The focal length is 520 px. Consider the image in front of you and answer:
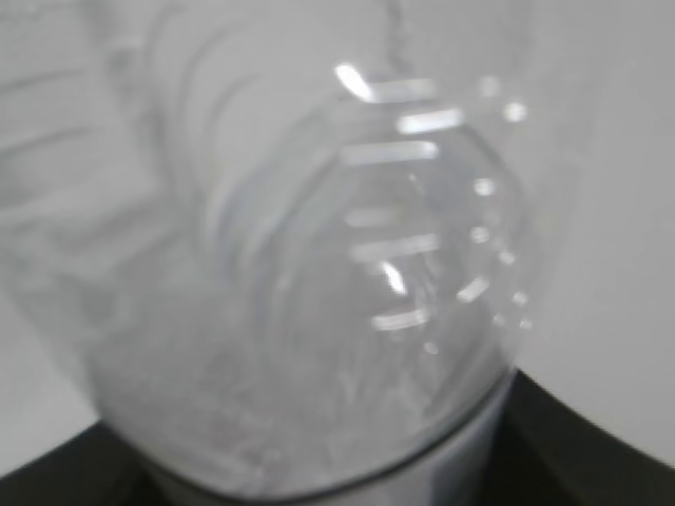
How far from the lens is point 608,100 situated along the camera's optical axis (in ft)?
1.09

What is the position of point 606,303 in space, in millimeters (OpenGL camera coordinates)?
(150, -39, -294)

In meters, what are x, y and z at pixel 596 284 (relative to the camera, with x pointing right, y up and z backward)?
(0.146, -0.029, -0.297)

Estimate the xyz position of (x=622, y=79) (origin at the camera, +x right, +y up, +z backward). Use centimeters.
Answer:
(18.2, 10.0, -33.7)

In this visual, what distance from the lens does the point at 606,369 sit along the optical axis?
0.29 meters

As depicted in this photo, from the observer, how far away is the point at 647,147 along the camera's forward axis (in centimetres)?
32.0

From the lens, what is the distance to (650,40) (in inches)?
13.62

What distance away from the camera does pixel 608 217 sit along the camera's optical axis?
30.8 cm

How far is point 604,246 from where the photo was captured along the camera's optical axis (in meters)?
0.30

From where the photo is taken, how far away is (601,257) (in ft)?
0.99

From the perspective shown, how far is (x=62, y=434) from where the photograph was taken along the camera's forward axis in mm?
282

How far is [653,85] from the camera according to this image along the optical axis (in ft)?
1.09

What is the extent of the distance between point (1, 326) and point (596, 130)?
35.0 centimetres
